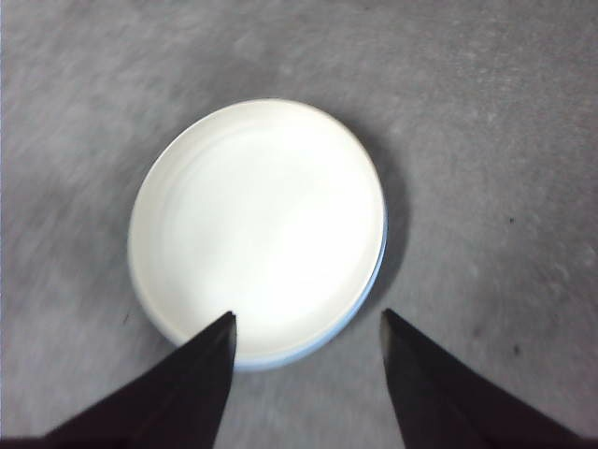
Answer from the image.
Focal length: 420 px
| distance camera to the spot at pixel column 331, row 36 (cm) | 38.9 |
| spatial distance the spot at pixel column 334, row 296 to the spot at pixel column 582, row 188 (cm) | 17.8 |
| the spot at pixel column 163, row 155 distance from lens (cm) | 36.1 |
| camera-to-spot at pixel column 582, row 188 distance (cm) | 27.7 |
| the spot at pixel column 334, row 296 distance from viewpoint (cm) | 29.7 |
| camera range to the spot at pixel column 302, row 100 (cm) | 37.8 |
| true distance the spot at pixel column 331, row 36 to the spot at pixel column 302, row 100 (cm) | 6.8 |
